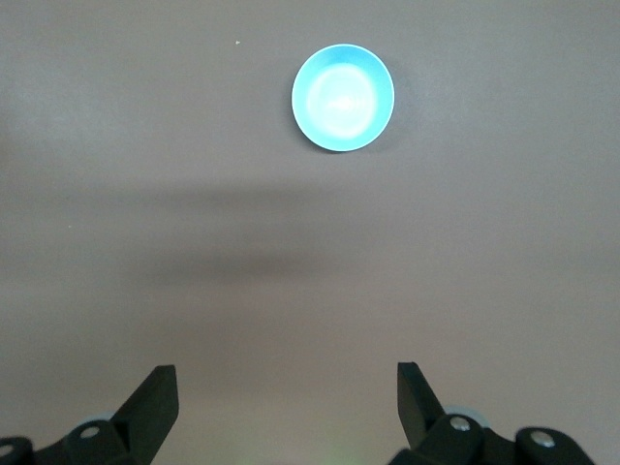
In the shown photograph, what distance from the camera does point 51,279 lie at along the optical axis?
1.818 feet

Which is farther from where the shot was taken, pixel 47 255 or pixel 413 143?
pixel 47 255

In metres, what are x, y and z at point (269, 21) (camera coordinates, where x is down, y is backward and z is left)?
(-0.264, -0.463, 0.053)

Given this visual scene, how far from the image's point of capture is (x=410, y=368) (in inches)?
5.51

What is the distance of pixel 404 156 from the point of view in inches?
19.58

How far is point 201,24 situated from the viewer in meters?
0.465

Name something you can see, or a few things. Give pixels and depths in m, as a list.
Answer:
- blue bowl (341, 98): 0.479 m

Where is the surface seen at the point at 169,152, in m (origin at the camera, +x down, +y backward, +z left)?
(-0.110, -0.504, 0.194)

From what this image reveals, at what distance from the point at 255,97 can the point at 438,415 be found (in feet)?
1.484

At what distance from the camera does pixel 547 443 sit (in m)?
0.092

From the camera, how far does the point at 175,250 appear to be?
53.8cm

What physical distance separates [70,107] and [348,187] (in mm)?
385

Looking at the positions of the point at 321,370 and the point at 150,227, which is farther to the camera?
the point at 321,370

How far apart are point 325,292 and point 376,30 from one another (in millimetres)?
353

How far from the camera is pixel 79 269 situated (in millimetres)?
549

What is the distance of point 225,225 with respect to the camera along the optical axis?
0.526 metres

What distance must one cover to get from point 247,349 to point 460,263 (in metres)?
0.340
